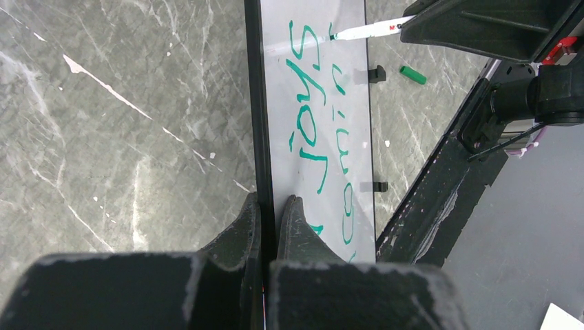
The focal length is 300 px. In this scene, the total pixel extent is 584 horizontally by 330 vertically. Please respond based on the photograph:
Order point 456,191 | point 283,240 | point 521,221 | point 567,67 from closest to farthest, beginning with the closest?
point 283,240 < point 567,67 < point 456,191 < point 521,221

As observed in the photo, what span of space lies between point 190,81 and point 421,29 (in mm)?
244

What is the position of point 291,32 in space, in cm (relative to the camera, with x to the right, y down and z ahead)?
(0.0, -6.6, 14.6)

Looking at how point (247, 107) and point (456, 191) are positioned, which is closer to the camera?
point (247, 107)

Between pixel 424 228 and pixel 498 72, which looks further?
pixel 498 72

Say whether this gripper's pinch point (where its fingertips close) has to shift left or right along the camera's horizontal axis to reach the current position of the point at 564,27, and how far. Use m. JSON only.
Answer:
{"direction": "right", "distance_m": 0.160}

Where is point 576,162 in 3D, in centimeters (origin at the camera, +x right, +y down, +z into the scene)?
(55.9, -0.9, 57.6)

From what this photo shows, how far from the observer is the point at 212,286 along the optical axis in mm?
42

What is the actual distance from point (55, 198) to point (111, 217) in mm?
54

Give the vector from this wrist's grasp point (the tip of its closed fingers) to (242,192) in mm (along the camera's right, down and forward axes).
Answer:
(-52, 13, 209)

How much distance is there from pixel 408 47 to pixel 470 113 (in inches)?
6.01

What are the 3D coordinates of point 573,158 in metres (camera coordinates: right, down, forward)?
(0.549, -0.017, 0.572)

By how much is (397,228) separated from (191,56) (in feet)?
1.179

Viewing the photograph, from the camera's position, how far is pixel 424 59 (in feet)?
1.462

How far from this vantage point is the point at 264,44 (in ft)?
0.394

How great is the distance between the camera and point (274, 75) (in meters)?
0.128

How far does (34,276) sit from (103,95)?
0.331 m

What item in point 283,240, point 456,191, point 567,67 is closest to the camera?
point 283,240

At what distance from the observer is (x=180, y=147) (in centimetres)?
33.3

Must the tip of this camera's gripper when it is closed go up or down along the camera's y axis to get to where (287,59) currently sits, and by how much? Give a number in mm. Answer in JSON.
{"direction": "up", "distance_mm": 68}

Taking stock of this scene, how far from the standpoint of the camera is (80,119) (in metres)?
0.300

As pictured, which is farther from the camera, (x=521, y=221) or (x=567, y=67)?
(x=521, y=221)

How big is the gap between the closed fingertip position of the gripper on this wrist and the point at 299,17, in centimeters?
9.8

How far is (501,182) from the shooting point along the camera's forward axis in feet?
1.659

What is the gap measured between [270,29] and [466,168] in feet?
1.510

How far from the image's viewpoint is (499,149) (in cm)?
49.4

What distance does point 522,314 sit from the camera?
0.536 meters
